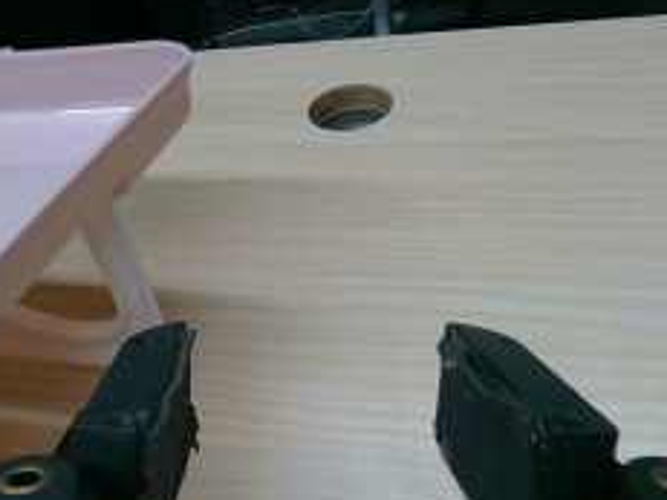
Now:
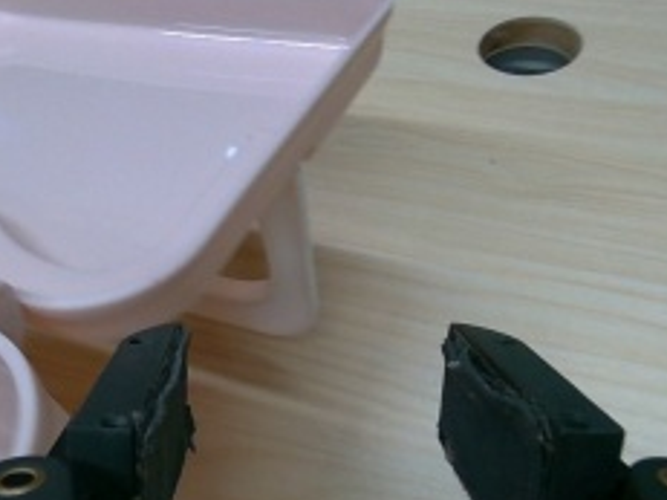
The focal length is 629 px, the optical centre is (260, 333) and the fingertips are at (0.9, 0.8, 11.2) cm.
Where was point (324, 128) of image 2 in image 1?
[136, 164]
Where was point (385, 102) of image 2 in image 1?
[230, 165]
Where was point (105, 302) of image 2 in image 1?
out of view
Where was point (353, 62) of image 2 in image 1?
[156, 106]
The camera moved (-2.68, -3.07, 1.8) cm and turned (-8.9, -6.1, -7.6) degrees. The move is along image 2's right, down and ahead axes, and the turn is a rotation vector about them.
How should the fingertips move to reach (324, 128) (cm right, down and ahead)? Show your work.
In image 1: (136, 164)
Lens distortion: small
Corrected for the turn = (136, 164) rotated by (8.9, 6.1, 7.6) degrees = (230, 46)
Shift in x = 230 - 324 = -94 px
Pixels from centre = 230 - 260 = -30 px
Depth = (focal length * move right - pixels from centre * move ahead) / shift = (629 * (-2.68) - (-30) * 1.8) / (-94) = (-1685.72 - (-54)) / (-94) = -1631.72 / (-94) = 17.4 cm
Right of the camera = (x - centre x) * depth / focal length = (324 - 260) * 17.4 / 629 = 1.8 cm
Down from the camera = (y - centre y) * depth / focal length = (128 - 333) * 17.4 / 629 = -5.7 cm
From the fingertips = (right, down, depth) - fingertips = (1.8, -5.7, 17.4) - (0.9, 0.8, 11.2) = (0.9, -6.5, 6.2) cm
Would closing now pinch that exact spot? no
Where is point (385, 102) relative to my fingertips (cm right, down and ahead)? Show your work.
In image 1: (230, 165)
Lens distortion: small
Corrected for the turn = (230, 165) rotated by (8.9, 6.1, 7.6) degrees = (328, 56)
Shift in x = 328 - 385 = -57 px
Pixels from centre = 328 - 260 = 68 px
Depth = (focal length * move right - pixels from centre * move ahead) / shift = (629 * (-2.68) - 68 * 1.8) / (-57) = (-1685.72 - 122.4) / (-57) = -1808.12 / (-57) = 31.7 cm
Right of the camera = (x - centre x) * depth / focal length = (385 - 260) * 31.7 / 629 = 6.3 cm
Down from the camera = (y - centre y) * depth / focal length = (102 - 333) * 31.7 / 629 = -11.6 cm
From the fingertips = (right, down, depth) - fingertips = (6.3, -11.6, 31.7) - (0.9, 0.8, 11.2) = (5.4, -12.4, 20.5) cm
Would closing now pinch that exact spot? no
